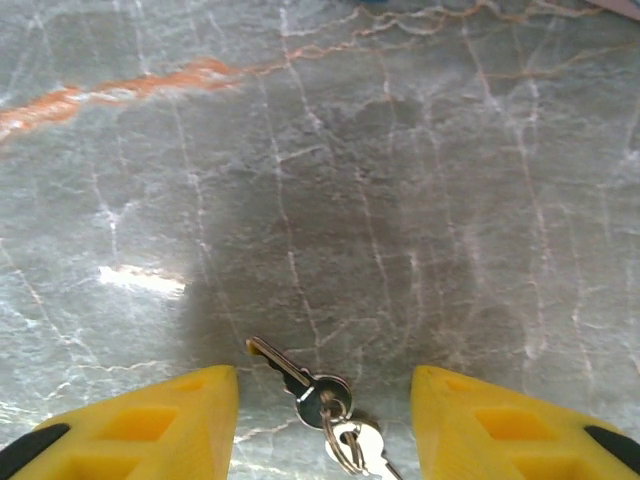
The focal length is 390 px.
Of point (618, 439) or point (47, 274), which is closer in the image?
point (618, 439)

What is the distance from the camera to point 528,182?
81 mm

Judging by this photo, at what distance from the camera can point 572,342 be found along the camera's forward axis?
90mm

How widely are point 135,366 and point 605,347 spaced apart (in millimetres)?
112

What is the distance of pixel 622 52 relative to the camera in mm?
74

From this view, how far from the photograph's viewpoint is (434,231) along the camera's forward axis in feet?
0.277

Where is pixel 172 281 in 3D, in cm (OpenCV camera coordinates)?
(-3.5, 1.0, 9.0)

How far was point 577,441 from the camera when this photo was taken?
6.0 centimetres

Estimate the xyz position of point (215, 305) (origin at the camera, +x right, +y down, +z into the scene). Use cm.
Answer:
(-2.5, 1.6, 9.1)

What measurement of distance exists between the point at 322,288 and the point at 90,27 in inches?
2.81

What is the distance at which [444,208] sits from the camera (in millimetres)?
83

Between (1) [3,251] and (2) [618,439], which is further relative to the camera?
(1) [3,251]

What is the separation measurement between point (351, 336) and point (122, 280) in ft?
0.180

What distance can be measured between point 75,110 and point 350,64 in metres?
0.058

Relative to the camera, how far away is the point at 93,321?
0.093 metres

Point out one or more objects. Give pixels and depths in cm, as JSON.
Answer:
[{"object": "key", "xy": [289, 368], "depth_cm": 9.4}]

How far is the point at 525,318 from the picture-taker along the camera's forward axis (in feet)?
0.290
